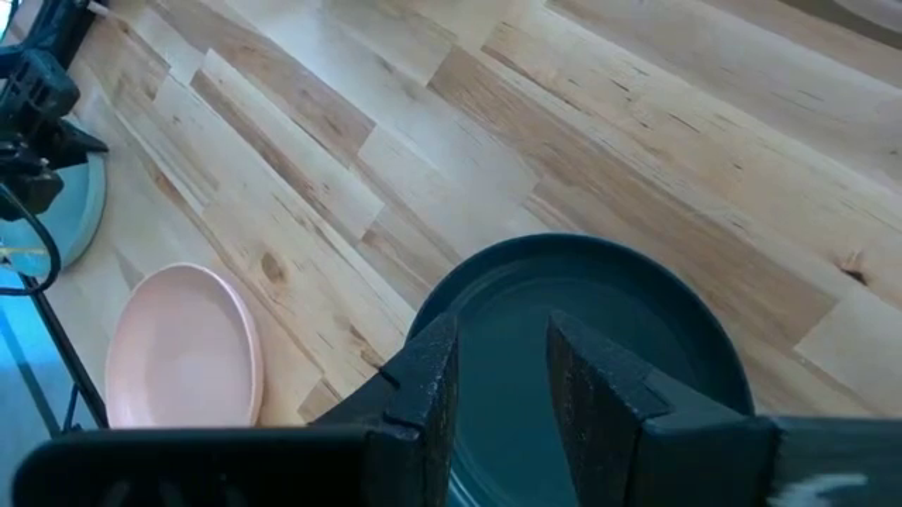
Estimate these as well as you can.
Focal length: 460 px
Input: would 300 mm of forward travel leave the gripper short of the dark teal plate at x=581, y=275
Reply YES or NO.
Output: NO.
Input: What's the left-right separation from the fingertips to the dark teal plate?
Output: 62 mm to the right.
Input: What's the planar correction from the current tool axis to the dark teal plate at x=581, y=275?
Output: 62 mm to the right, then 52 mm down.
